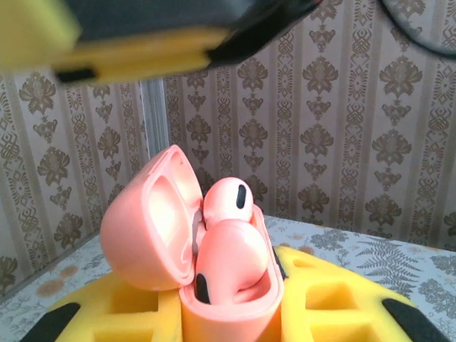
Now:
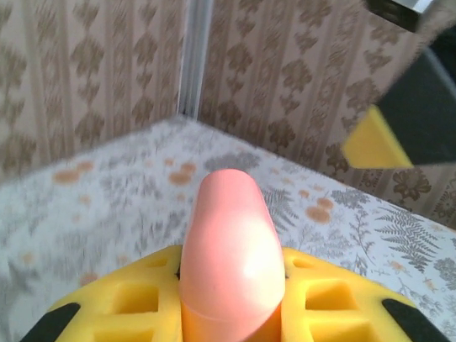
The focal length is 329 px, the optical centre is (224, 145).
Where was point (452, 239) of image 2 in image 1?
[431, 258]
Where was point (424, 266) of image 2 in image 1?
[409, 294]
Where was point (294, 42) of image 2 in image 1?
[244, 105]
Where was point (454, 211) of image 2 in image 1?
[429, 227]
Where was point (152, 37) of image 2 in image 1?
[114, 129]
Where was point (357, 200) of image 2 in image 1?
[336, 240]
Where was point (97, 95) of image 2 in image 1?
[70, 196]
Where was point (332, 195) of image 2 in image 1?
[312, 240]
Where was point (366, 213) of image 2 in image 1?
[346, 252]
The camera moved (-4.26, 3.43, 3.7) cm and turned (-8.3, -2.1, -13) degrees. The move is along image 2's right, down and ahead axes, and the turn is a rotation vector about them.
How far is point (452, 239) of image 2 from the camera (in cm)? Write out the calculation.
Same point in image 1: (431, 258)
Lens distortion: small
With the camera's turn undone = (431, 258) rotated by (8.3, 2.1, 13) degrees = (413, 252)
Disparity in x = 413 − 452 = -39 px
Pixels from centre = 413 − 224 = 189 px
Depth = (focal length × move right − pixels from centre × move ahead) / disparity = (329 × (-4.26) − 189 × 3.7) / (-39) = (-1401.54 − 699.3) / (-39) = -2100.84 / (-39) = 53.9 cm
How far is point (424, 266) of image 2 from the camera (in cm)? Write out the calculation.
Same point in image 1: (409, 294)
Lens distortion: small
With the camera's turn undone = (409, 294) rotated by (8.3, 2.1, 13) degrees = (381, 279)
Disparity in x = 381 − 424 = -43 px
Pixels from centre = 381 − 224 = 157 px
Depth = (focal length × move right − pixels from centre × move ahead) / disparity = (329 × (-4.26) − 157 × 3.7) / (-43) = (-1401.54 − 580.9) / (-43) = -1982.44 / (-43) = 46.1 cm
